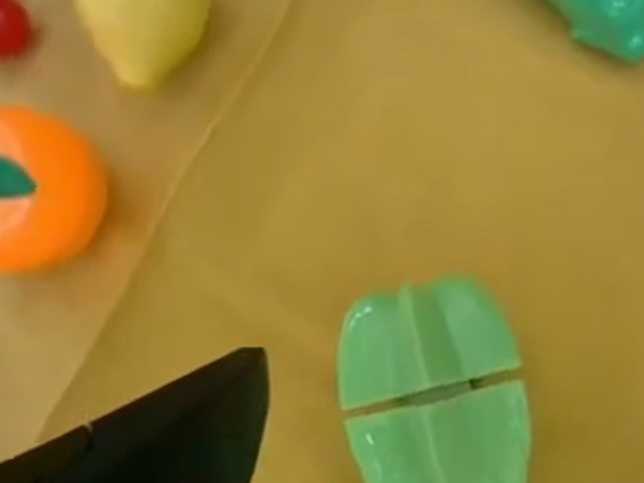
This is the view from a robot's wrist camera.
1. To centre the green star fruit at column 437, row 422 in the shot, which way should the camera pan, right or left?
right
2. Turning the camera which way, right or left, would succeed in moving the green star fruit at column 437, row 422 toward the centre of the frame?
right
